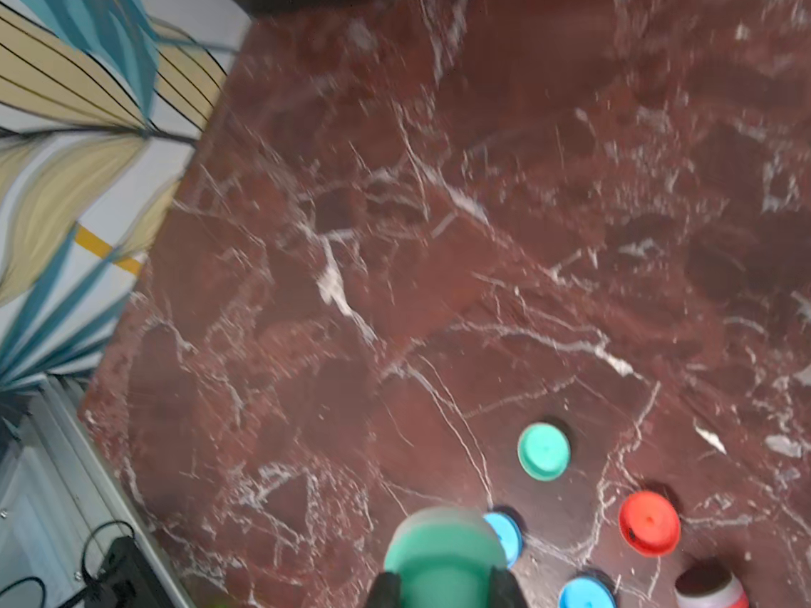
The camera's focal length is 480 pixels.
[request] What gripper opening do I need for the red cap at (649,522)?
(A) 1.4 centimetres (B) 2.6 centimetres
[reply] B
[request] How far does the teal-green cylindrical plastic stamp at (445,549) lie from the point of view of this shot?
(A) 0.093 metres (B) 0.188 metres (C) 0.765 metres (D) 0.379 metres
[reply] A
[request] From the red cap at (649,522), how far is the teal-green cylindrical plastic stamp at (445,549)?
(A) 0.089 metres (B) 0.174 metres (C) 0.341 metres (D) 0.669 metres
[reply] B
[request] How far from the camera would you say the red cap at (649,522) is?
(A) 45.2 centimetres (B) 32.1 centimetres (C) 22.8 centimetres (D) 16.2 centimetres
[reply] C
